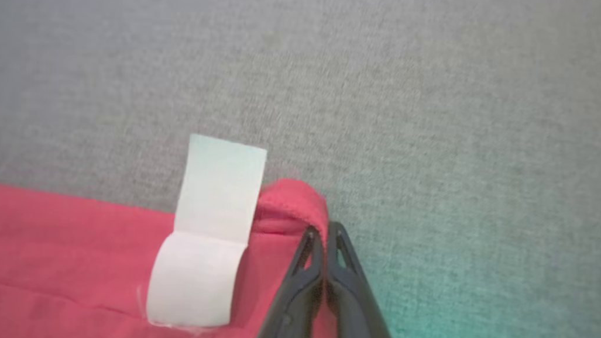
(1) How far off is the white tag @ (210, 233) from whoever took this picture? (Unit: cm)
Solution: roughly 9.9 cm
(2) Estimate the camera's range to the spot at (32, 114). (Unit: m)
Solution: roughly 0.151 m
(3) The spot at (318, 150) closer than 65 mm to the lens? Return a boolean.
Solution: false
